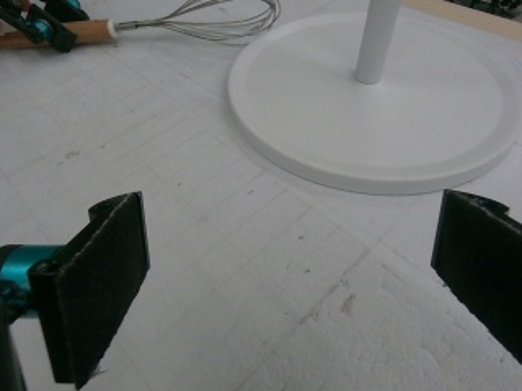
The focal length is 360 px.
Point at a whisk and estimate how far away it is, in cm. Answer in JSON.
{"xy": [230, 30], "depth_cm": 34.2}
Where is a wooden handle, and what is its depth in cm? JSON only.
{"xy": [93, 31], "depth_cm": 32.0}
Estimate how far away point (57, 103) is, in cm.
27.7
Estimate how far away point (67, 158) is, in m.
0.23
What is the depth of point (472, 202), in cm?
8.4
